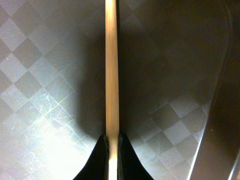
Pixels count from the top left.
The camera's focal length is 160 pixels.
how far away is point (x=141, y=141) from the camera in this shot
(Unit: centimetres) 9.9 cm
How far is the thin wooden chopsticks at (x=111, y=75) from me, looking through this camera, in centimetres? 8.6 cm
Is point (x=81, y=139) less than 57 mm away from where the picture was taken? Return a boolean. false
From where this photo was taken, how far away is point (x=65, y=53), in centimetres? 8.4 cm
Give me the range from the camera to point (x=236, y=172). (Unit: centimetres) 8.8 cm
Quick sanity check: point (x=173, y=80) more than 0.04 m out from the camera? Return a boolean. true
